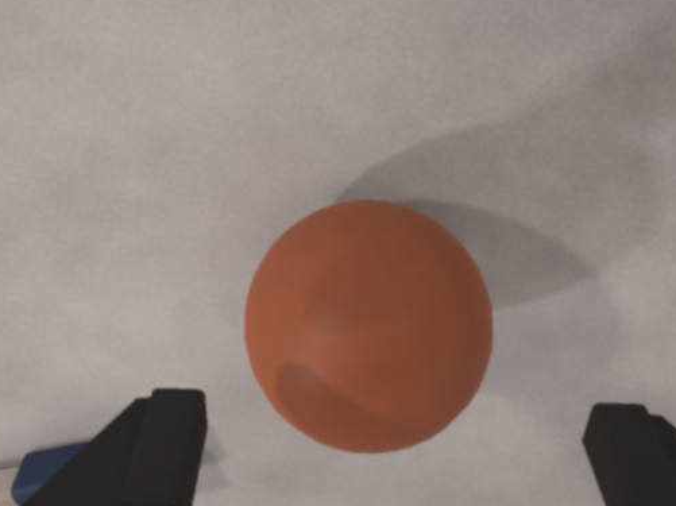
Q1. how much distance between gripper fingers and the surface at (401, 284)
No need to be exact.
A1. Roughly 2 cm

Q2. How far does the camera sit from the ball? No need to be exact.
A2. Roughly 10 cm

